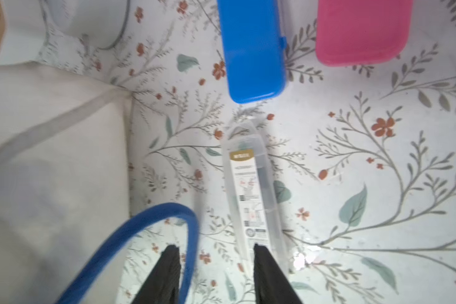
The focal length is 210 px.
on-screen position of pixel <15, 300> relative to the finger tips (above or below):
below
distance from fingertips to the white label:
9.8 cm
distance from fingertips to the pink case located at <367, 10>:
16.3 cm
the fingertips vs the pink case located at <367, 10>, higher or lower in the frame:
lower
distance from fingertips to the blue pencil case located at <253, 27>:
16.2 cm
